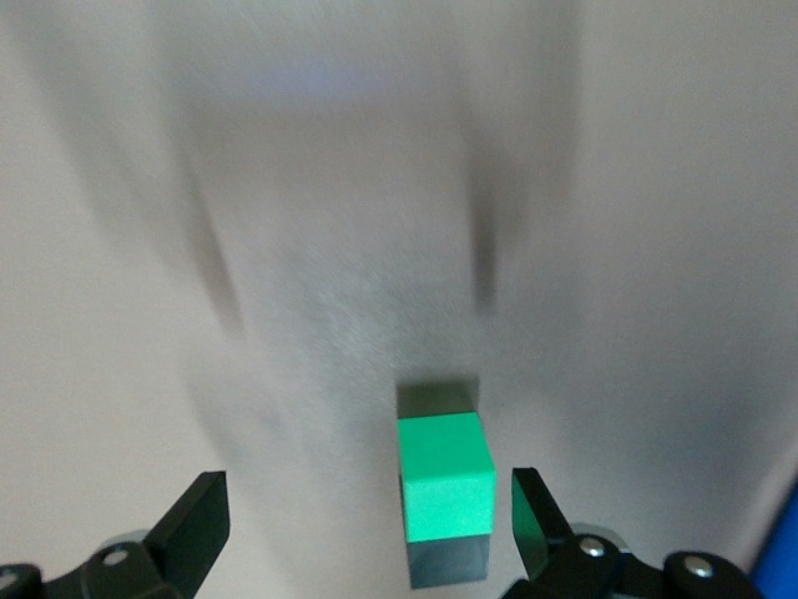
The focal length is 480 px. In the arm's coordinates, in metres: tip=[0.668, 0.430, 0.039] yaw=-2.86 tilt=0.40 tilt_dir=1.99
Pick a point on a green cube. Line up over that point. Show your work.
Green cube: pixel (444, 474)
Going straight down, the gripper lands at: (368, 395)
Gap right in the picture ≈ 0.026 m
Gap up in the picture ≈ -0.008 m
Picture right, in the arm's axes = (cos(yaw), sin(yaw)) = (cos(-2.86), sin(-2.86)) = (-0.961, -0.278)
Picture up, in the arm's axes = (-sin(yaw), cos(yaw)) = (0.278, -0.961)
Move = gap right × picture right + gap up × picture up = 0.026 × (-0.961, -0.278) + (-0.008) × (0.278, -0.961) = (-0.027, 0.000) m
New position = tip + move = (0.668, 0.430) + (-0.027, 0.000) = (0.641, 0.430) m
Length of the move = √((-0.027)² + 0.000²) = 0.027 m
Lined up before moving (within 0.02 m)? 0.027 ≥ 0.02, so no
